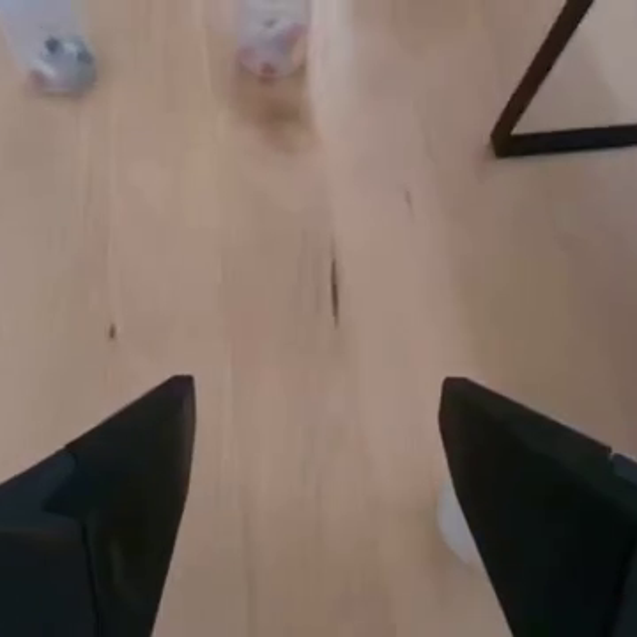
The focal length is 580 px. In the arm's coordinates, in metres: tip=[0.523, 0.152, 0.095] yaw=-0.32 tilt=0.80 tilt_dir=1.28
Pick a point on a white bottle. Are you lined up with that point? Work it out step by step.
White bottle: at (278, 43)
Going straight down, the gripper lands at: (306, 495)
Offset right in the image ≈ -0.008 m
Offset up in the image ≈ 0.204 m
Image right, in the arm's axes = (cos(yaw), sin(yaw)) = (cos(-0.32), sin(-0.32)) = (0.949, -0.315)
Image up, in the arm's axes = (-sin(yaw), cos(yaw)) = (0.315, 0.949)
Move = offset right × image right + offset up × image up = -0.008 × (0.949, -0.315) + 0.204 × (0.315, 0.949) = (0.057, 0.196) m
Target = tip + move = (0.523, 0.152) + (0.057, 0.196) = (0.580, 0.348) m
Length of the move = √(0.057² + 0.196²) = 0.204 m
Lined up (within 0.02 m)? 0.204 ≥ 0.02, so no
